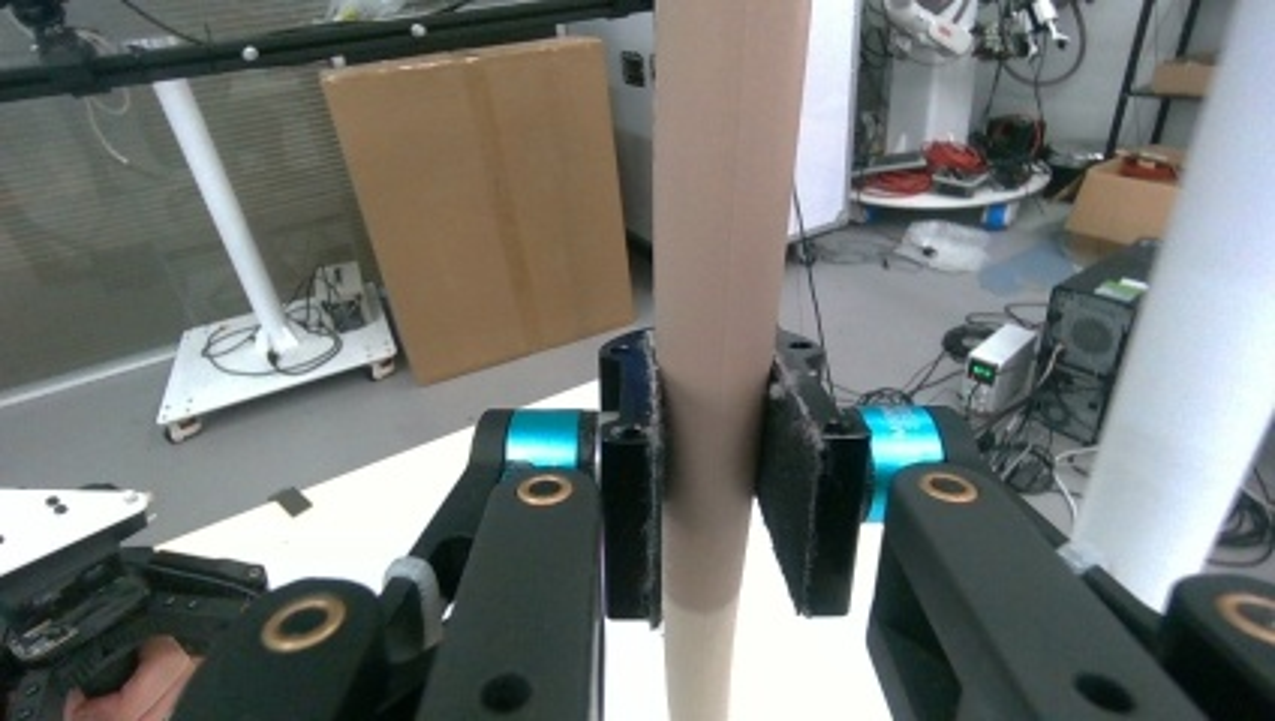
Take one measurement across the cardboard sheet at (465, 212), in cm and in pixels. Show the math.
Actual size ≈ 74.6 cm
Edges: (367, 228), (616, 190)
Apparent size = sqrt((616 - 367)^2 + (228 - 190)^2) = 252 px
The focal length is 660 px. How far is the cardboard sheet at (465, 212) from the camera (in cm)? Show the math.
Depth = focal length * actual size / apparent size = 660 * 74.6 / 252 = 195.4 cm
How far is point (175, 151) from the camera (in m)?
2.128
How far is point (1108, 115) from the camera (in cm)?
286.7
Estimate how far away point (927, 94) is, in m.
2.742
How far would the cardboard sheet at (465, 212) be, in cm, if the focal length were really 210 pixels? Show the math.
Depth = focal length * actual size / apparent size = 210 * 74.6 / 252 = 62.2 cm
